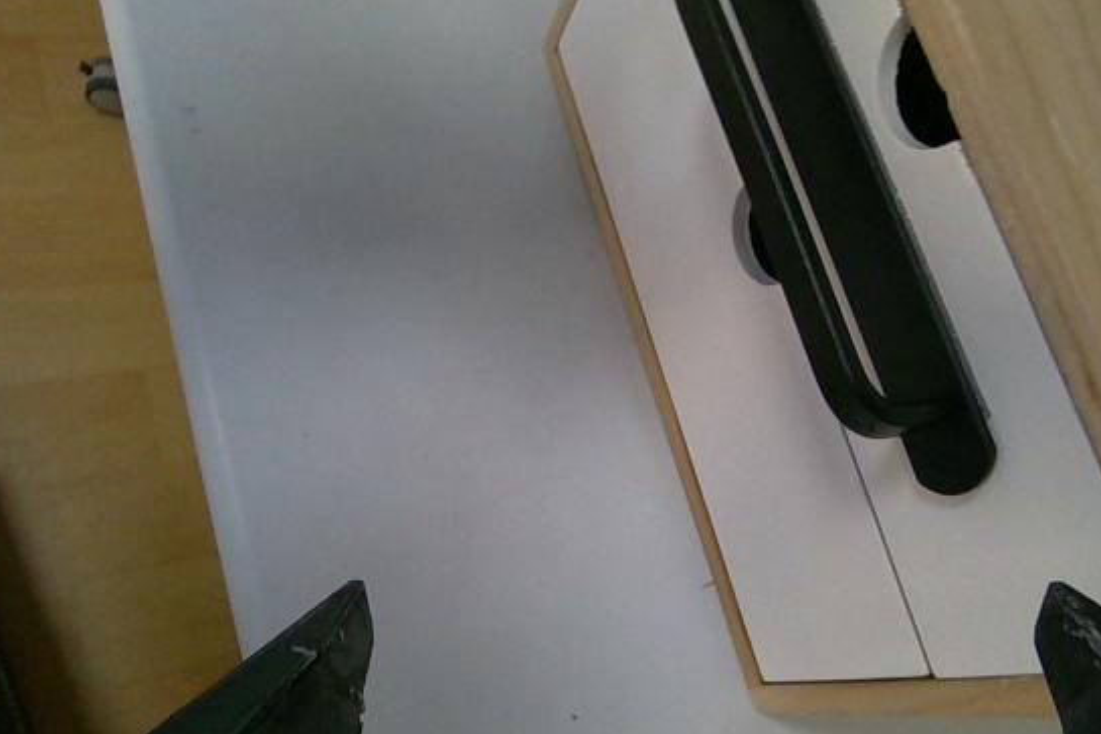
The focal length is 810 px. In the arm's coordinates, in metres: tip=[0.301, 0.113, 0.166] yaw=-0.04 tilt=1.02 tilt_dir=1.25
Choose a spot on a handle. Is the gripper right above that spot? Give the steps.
Handle: at (813, 172)
Spot straight below the gripper: (382, 728)
Gap right in the image ≈ 0.075 m
Gap up in the image ≈ 0.143 m
Image right, in the arm's axes = (cos(yaw), sin(yaw)) = (cos(-0.04), sin(-0.04)) = (0.999, -0.040)
Image up, in the arm's axes = (-sin(yaw), cos(yaw)) = (0.040, 0.999)
Move = gap right × image right + gap up × image up = 0.075 × (0.999, -0.040) + 0.143 × (0.040, 0.999) = (0.081, 0.140) m
Goal = tip + move = (0.301, 0.113) + (0.081, 0.140) = (0.382, 0.253) m
Distance to move = √(0.081² + 0.140²) = 0.162 m
Lined up (within 0.02 m)? 0.162 ≥ 0.02, so no
